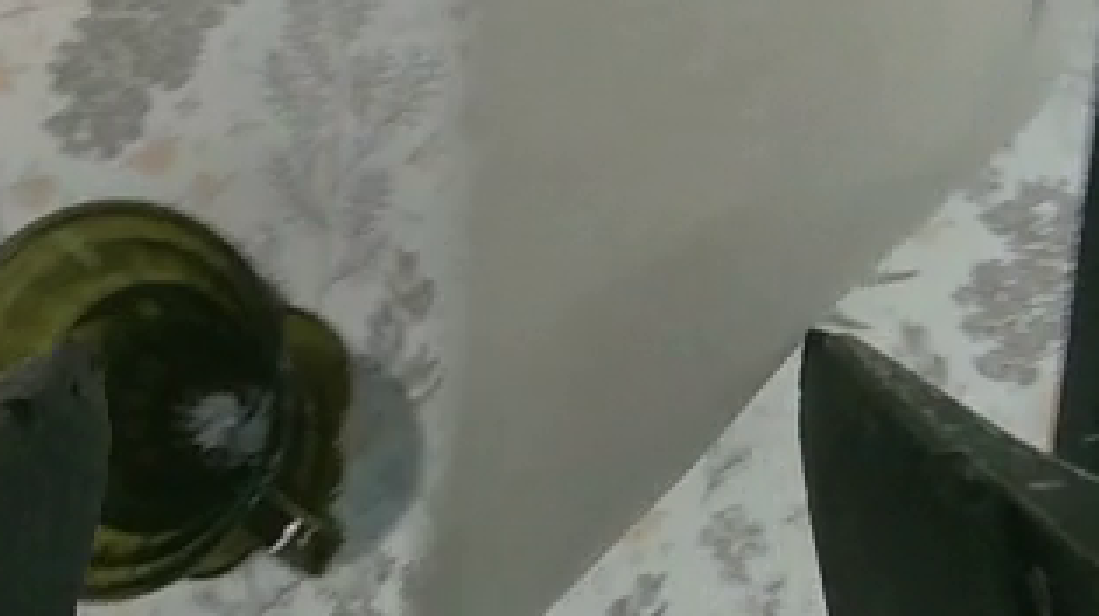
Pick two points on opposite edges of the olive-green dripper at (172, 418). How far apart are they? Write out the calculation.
Actual size ≈ 12.0 cm
Opposite edges: (18, 237), (298, 567)
Size in pixels = √((298 - 18)² + (567 - 237)²) = 433 px
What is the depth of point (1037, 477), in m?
0.102
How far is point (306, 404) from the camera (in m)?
0.416
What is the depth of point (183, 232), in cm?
37.2
